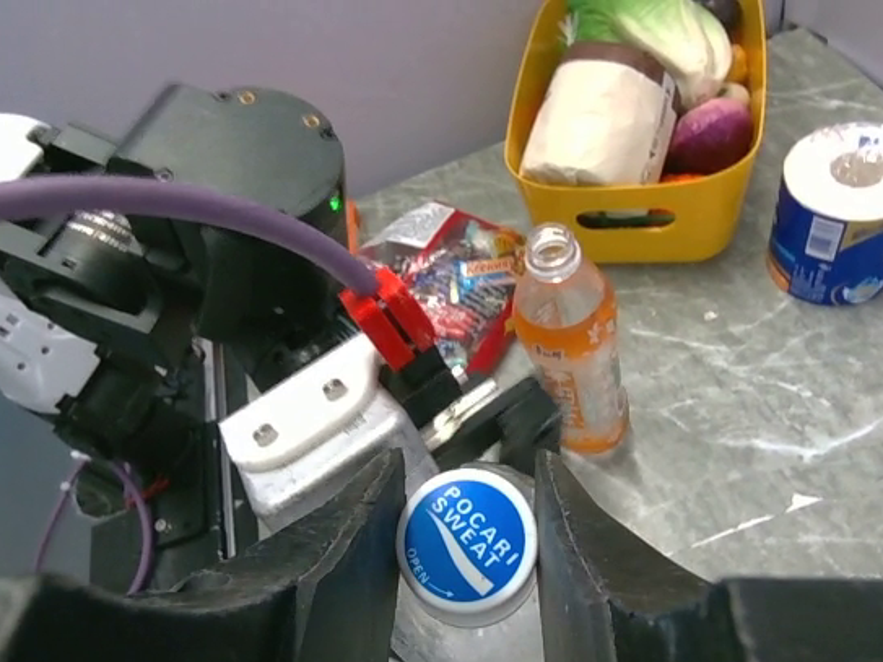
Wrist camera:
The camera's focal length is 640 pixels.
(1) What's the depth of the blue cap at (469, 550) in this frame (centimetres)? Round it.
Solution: About 13 centimetres
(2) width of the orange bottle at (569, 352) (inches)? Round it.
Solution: About 2 inches
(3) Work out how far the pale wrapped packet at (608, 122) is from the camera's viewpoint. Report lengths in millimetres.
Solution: About 494 millimetres
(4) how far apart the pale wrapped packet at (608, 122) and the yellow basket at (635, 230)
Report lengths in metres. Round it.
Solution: About 0.09 metres
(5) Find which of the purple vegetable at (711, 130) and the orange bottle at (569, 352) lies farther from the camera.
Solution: The purple vegetable
